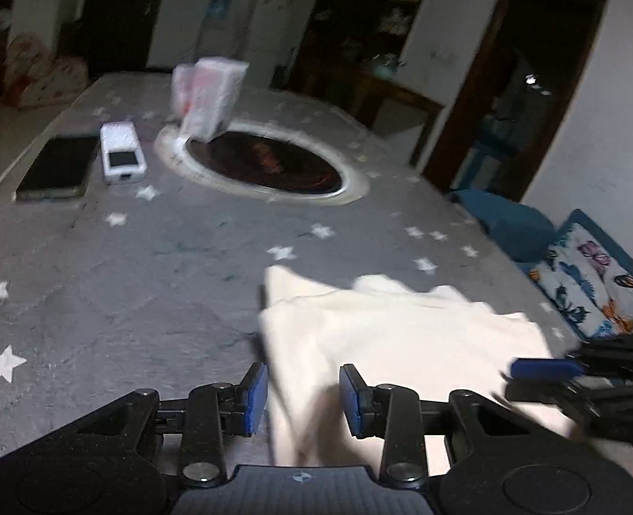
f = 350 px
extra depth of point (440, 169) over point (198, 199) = 87 inches
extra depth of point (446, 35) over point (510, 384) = 80 inches
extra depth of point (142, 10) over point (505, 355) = 114 inches
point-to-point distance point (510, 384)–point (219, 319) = 8 inches
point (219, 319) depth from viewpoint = 9 inches
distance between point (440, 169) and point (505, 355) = 100 inches
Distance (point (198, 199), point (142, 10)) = 184 inches
